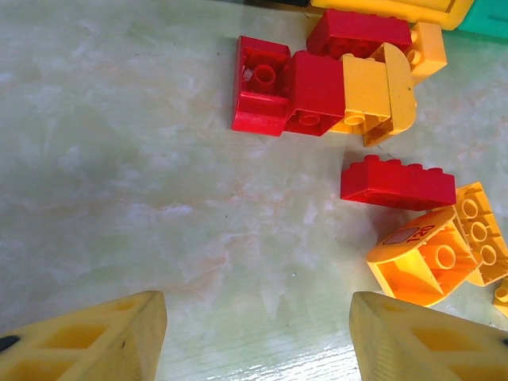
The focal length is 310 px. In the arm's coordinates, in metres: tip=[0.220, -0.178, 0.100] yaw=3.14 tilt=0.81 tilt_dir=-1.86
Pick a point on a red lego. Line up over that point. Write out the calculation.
Red lego: at (392, 184)
Where the gripper would land: (214, 280)
Error right in the picture ≈ 0.098 m
Error up in the picture ≈ 0.056 m
Picture right, in the arm's axes = (cos(yaw), sin(yaw)) = (cos(3.14), sin(3.14)) = (-1.000, 0.002)
Picture up, in the arm's axes = (-sin(yaw), cos(yaw)) = (-0.002, -1.000)
Move = error right * picture right + error up * picture up = 0.098 * (-1.000, 0.002) + 0.056 * (-0.002, -1.000) = (-0.098, -0.056) m
Goal = tip + move = (0.220, -0.178) + (-0.098, -0.056) = (0.122, -0.234) m
Length of the move = sqrt((-0.098)^2 + (-0.056)^2) = 0.113 m
Lined up before the move (within 0.02 m)? 0.113 >= 0.02, so no
